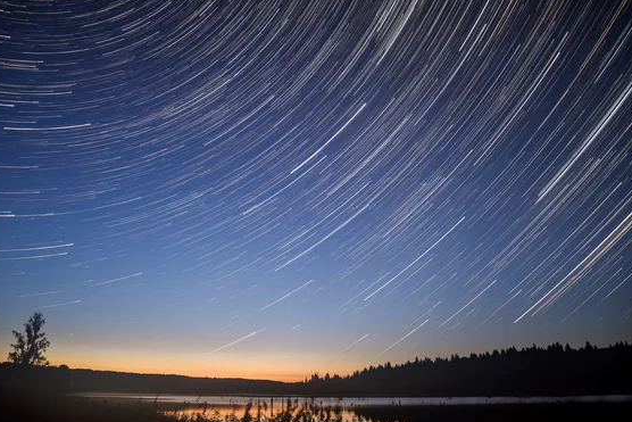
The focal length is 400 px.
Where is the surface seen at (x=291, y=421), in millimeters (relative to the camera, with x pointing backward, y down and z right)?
(-31653, 16530, -1922)

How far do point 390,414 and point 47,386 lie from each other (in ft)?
181

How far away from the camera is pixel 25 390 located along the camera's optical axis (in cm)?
4886

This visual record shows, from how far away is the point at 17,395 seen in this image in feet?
124

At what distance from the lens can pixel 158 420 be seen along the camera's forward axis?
2592 centimetres

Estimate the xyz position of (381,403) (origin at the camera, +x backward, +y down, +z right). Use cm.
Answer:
(-7838, 3724, 1252)

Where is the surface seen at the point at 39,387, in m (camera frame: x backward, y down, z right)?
(-60.07, 26.73, -41.61)

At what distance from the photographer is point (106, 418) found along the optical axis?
25.2 meters

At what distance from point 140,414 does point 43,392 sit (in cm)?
3239

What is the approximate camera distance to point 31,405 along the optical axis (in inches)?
1157

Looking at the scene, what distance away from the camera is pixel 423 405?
213ft

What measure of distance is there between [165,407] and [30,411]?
2344cm

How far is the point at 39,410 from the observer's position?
27.0 metres

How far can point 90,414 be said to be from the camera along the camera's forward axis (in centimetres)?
2690

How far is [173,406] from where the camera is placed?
169 feet
